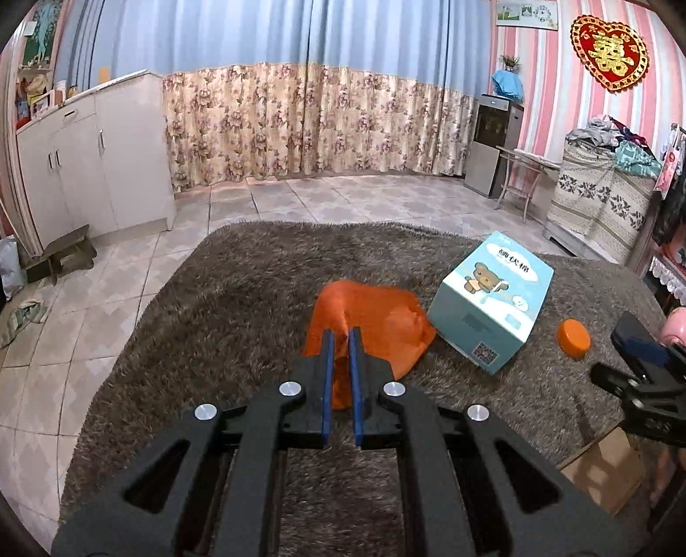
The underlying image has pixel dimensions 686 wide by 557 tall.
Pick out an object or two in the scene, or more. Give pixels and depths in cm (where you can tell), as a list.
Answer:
- flat round orange lid [573, 338]
- cartoon bear [485, 277]: 17.4 cm
- crumpled orange plastic bag [367, 318]: 14.8 cm
- shaggy grey-brown rug [236, 271]: 22.1 cm

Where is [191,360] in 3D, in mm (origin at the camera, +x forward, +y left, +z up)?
(152, 99, -54)

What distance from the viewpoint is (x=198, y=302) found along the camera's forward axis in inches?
7.44

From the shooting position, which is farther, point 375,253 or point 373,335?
point 375,253

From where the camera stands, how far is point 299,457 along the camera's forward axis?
0.117 meters

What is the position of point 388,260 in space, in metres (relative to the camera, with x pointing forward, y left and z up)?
(0.254, -0.043, 0.017)

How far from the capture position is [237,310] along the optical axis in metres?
0.189

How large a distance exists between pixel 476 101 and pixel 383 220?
1.865 metres

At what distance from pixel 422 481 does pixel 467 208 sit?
2179 millimetres

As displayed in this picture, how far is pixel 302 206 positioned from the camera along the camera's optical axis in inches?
64.55

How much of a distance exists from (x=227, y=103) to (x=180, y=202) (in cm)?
78.5

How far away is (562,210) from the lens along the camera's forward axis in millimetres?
1464

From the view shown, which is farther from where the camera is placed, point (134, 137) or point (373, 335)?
point (134, 137)

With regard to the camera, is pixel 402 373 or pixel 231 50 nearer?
pixel 402 373

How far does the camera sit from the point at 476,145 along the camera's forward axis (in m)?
2.204

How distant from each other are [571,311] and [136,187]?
5.764ft

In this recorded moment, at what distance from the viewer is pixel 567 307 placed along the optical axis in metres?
0.216

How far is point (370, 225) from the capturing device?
30.5 cm
